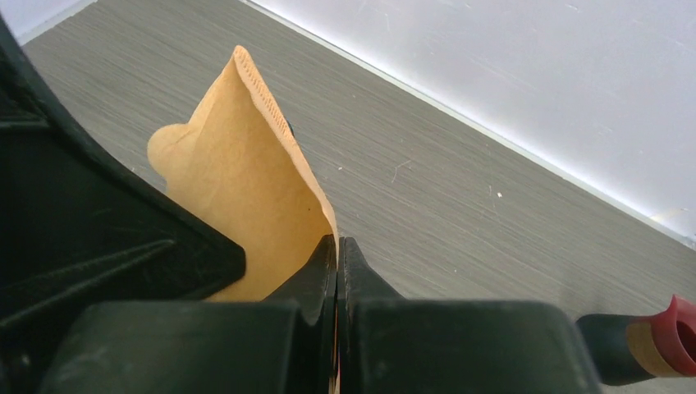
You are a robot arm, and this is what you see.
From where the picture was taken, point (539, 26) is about 48.6 centimetres away.
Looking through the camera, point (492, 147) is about 61.0 centimetres away.
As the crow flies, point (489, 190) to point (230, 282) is 51.4 centimetres.
